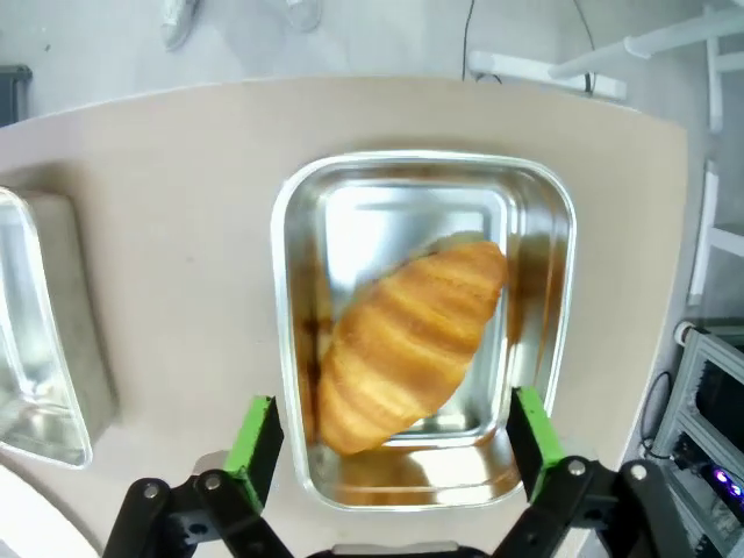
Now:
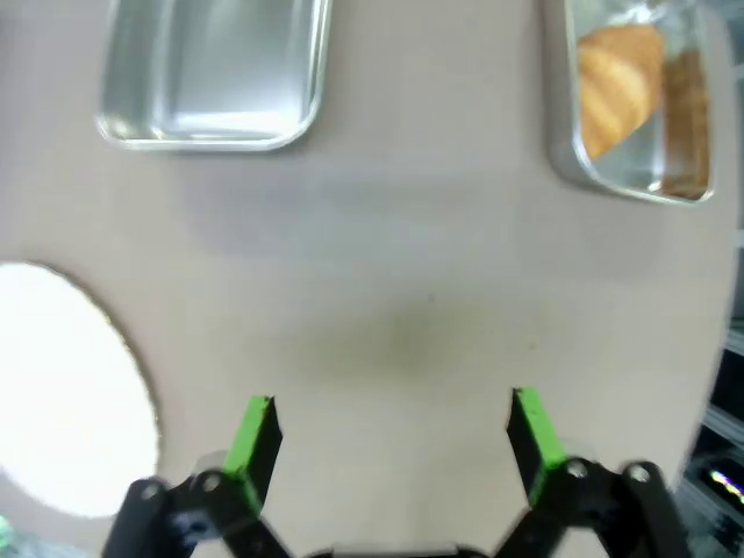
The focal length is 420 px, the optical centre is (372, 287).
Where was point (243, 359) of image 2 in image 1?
hidden
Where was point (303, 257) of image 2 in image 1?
hidden
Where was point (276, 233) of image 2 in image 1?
[122, 473]
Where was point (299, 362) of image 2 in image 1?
hidden
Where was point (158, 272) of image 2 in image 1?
[66, 479]
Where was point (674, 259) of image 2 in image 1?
hidden
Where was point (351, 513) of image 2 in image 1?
out of view
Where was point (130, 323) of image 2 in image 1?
[63, 501]
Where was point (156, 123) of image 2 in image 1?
[24, 392]
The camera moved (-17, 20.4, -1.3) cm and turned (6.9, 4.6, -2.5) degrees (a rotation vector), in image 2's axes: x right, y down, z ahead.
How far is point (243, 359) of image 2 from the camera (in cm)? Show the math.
In image 1: hidden, so can't triangulate
Depth ≈ 26.2 cm
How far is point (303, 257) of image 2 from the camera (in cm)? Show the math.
In image 1: hidden, so can't triangulate
Depth ≈ 25.3 cm
